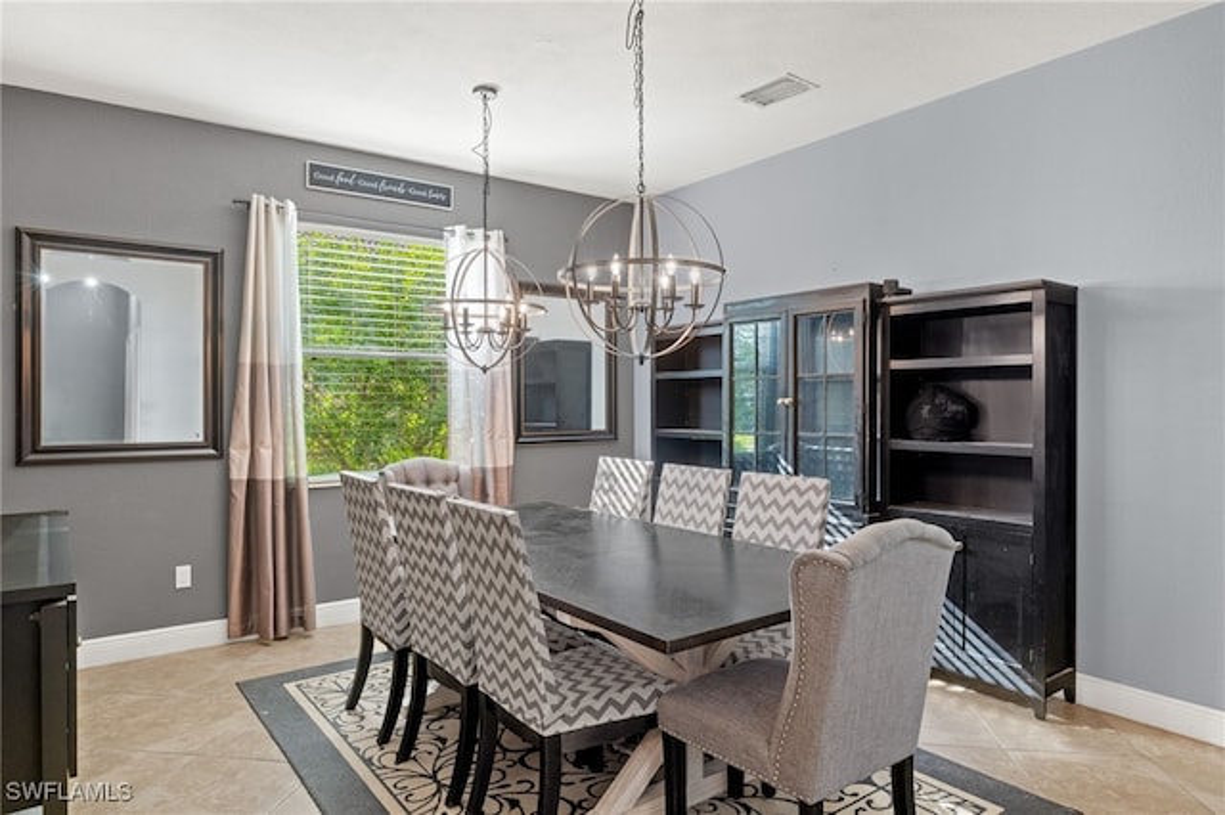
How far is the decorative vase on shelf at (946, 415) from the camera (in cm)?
373.0
